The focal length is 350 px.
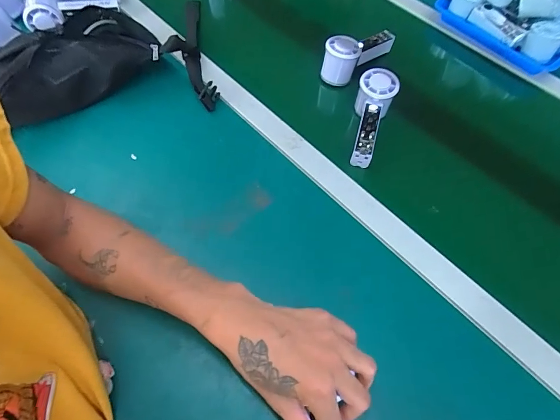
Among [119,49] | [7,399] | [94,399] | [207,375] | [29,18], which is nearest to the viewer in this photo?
[7,399]

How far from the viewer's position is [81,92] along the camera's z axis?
0.530 m

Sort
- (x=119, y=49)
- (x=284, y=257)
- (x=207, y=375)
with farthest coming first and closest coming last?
(x=119, y=49) > (x=284, y=257) > (x=207, y=375)

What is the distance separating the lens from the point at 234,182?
19.09 inches

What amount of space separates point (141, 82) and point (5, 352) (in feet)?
1.410

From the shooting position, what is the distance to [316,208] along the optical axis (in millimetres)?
443

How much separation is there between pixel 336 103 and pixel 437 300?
387 millimetres

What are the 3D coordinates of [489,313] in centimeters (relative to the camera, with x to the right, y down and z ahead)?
(24.1, 11.9, 39.7)

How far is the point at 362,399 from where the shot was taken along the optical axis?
0.965 ft

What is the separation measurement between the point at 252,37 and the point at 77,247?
675 mm

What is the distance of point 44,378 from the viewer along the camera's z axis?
0.273 meters

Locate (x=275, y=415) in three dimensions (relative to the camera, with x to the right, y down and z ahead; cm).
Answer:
(-0.4, 20.4, 34.4)

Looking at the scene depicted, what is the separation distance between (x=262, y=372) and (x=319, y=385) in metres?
0.046

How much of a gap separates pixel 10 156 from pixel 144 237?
0.427ft

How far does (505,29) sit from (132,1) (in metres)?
0.719

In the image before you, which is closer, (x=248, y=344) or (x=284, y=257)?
(x=248, y=344)

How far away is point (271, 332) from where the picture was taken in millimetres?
286

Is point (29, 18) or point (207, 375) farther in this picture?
point (29, 18)

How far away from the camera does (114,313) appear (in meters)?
0.387

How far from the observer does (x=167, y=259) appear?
0.330 metres

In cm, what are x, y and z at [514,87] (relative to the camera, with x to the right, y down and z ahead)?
(46.2, -24.1, 68.1)

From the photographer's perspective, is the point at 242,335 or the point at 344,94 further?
the point at 344,94

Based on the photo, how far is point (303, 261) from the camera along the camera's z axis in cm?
42.9
